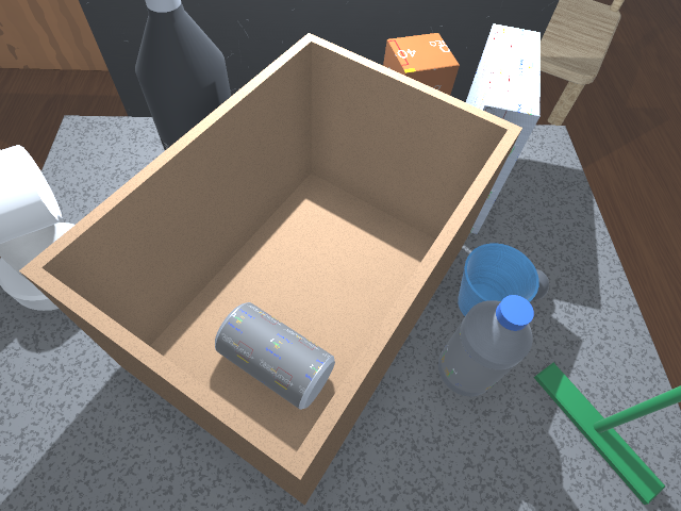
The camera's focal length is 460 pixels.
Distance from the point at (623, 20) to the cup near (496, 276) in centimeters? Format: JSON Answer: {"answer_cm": 238.7}
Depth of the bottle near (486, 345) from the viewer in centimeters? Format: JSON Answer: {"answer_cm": 44.0}
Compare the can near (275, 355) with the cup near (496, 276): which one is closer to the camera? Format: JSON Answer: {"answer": "can"}
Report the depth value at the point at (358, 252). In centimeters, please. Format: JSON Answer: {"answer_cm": 63.2}
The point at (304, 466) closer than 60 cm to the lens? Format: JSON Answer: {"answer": true}
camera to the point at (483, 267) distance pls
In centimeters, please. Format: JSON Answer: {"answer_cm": 59.0}
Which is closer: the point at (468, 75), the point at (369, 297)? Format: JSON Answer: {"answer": "point at (369, 297)"}
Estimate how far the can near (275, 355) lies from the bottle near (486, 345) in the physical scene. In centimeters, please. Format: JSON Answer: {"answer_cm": 21.2}
